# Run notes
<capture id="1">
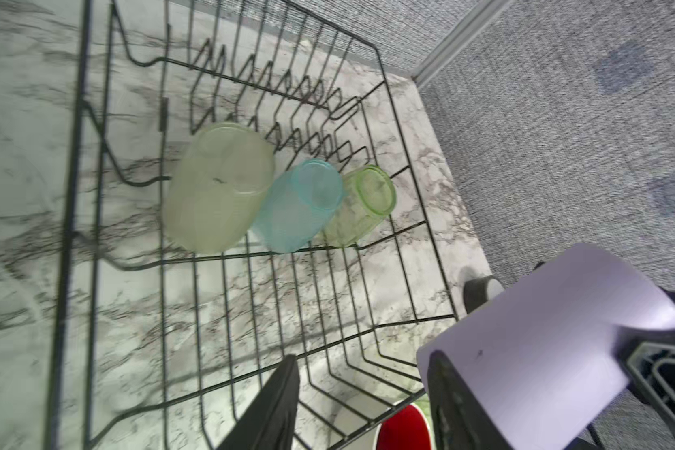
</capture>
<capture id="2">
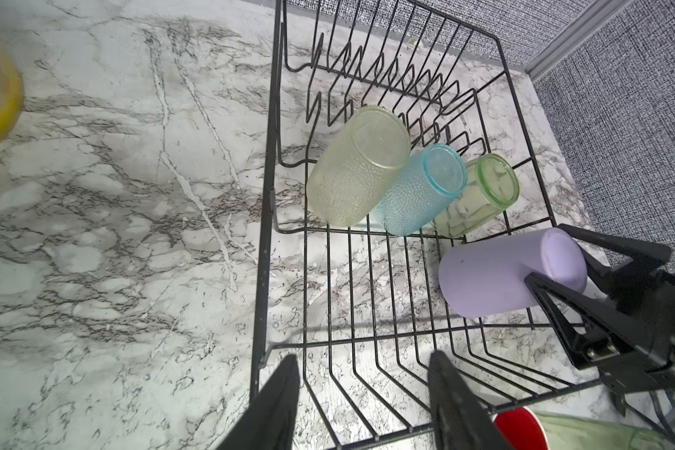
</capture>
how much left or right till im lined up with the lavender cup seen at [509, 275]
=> Right by 14.4 cm.
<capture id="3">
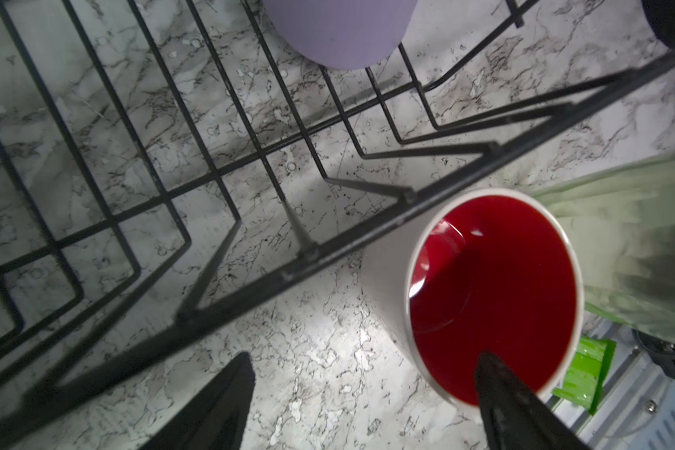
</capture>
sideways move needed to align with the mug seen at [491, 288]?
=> Right by 8.0 cm.
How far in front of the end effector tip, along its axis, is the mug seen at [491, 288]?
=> Roughly 6.7 cm.
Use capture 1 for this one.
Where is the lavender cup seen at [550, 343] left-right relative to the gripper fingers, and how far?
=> Right by 9.7 cm.
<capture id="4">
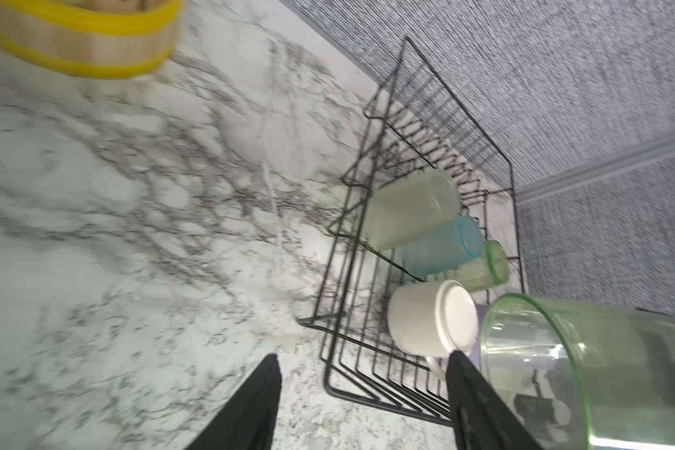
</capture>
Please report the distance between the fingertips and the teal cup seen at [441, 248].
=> Roughly 27.6 cm.
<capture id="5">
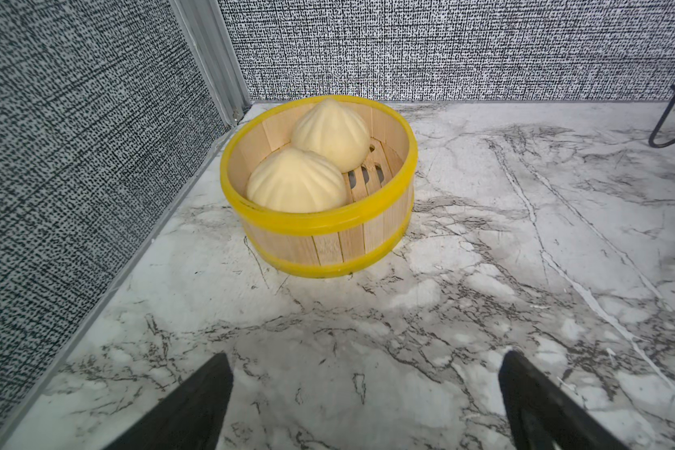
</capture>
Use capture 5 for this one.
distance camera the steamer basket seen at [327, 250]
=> Roughly 19.6 cm.
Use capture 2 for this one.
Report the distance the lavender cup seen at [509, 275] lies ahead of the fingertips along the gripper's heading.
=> Roughly 14.6 cm.
